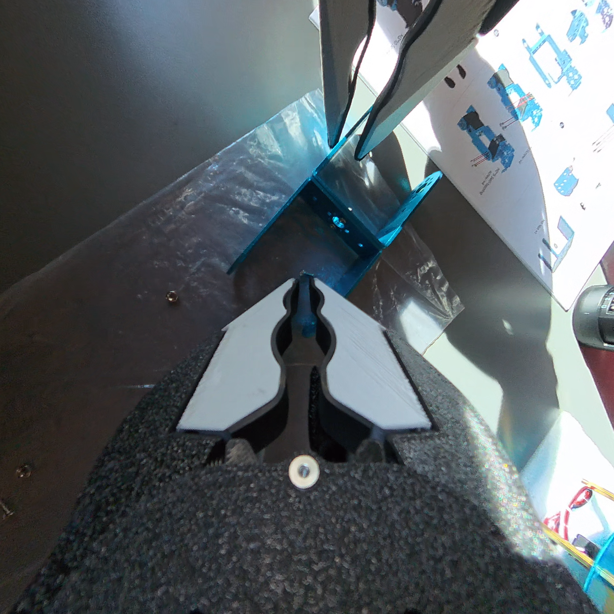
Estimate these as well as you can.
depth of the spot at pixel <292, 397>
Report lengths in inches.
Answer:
~6.3 inches
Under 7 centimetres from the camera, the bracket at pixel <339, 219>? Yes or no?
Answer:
no
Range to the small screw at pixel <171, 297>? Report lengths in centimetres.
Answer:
~13.8 centimetres
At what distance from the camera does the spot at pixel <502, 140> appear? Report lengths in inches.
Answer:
~7.5 inches
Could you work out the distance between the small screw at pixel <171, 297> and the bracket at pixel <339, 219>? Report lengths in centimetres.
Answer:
~10.2 centimetres
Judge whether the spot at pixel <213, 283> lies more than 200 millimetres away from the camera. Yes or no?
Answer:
no
